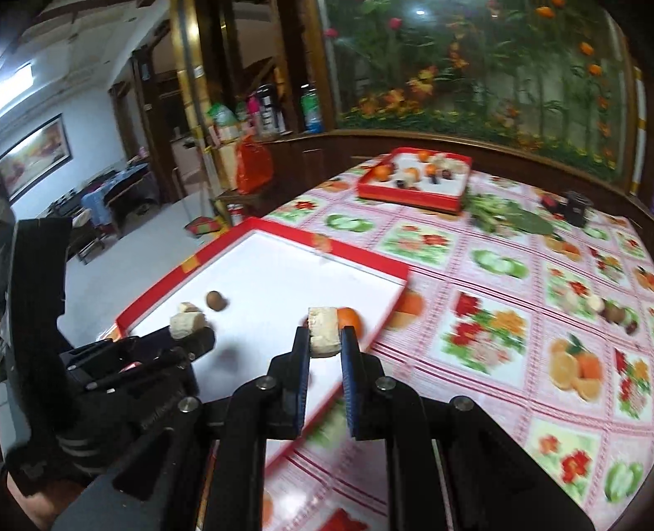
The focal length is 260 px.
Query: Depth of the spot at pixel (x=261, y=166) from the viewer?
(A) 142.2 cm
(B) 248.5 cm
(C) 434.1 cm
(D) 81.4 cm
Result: A
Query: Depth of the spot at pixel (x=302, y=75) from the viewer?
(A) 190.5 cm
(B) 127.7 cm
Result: B
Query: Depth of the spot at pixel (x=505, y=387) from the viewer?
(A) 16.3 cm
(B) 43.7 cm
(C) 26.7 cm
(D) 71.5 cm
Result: A
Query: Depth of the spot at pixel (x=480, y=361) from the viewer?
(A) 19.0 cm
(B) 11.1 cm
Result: A
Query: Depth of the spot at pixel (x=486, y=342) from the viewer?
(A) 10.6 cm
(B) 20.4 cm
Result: B
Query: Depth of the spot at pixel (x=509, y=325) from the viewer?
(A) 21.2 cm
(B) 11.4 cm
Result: A
